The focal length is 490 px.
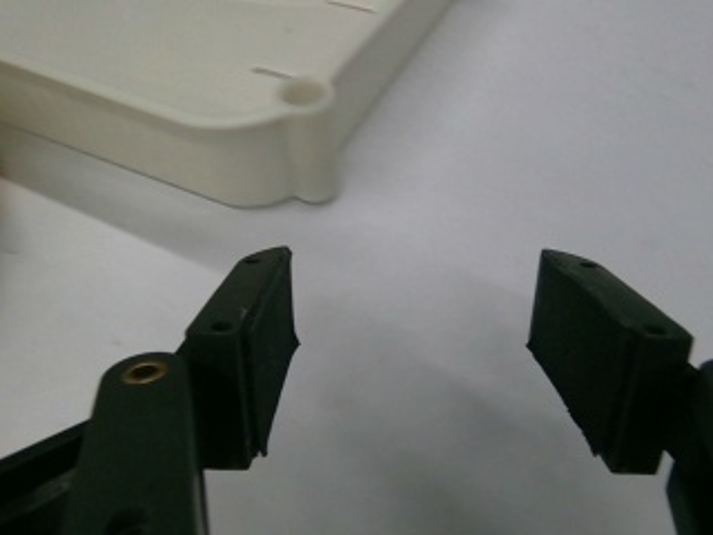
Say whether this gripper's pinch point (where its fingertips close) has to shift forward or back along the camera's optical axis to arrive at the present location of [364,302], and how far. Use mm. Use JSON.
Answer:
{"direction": "forward", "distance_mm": 24}

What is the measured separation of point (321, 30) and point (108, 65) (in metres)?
0.09

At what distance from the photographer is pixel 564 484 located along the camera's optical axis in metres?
0.11

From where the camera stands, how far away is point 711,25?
213 millimetres

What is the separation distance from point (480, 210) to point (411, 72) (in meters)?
0.08

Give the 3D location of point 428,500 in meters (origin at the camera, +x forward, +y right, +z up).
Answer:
(0.106, 0.016, -0.051)

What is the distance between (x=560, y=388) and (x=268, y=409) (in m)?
0.05

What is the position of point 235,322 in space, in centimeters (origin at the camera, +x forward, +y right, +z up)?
(7.1, -1.7, -0.8)

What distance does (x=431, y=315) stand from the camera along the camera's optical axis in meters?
0.13

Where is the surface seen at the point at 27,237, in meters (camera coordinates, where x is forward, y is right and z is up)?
(0.155, -0.104, 0.010)

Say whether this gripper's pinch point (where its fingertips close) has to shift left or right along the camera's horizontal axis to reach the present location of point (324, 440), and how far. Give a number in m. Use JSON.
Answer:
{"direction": "left", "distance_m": 0.020}

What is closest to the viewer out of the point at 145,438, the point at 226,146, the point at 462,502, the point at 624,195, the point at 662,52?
the point at 145,438

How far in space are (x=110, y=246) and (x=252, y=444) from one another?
0.342 feet

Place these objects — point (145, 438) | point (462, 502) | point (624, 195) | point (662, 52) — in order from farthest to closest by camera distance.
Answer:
point (662, 52)
point (624, 195)
point (462, 502)
point (145, 438)

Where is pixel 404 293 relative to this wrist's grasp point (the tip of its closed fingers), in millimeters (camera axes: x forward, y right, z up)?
(25, 1, -1)

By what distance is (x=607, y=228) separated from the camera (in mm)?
148

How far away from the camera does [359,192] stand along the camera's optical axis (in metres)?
0.16

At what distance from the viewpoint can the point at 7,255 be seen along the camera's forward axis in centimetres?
15.2

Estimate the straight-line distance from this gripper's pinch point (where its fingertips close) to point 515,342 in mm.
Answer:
36

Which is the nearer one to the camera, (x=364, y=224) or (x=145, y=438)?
(x=145, y=438)

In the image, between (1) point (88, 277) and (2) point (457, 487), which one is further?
(1) point (88, 277)

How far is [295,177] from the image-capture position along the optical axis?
0.15 m

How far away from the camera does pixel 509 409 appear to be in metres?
0.12

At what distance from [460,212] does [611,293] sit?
7.8 cm

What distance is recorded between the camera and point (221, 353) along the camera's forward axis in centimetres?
6.8

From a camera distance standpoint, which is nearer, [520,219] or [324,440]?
[324,440]

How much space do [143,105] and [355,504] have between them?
0.12 metres
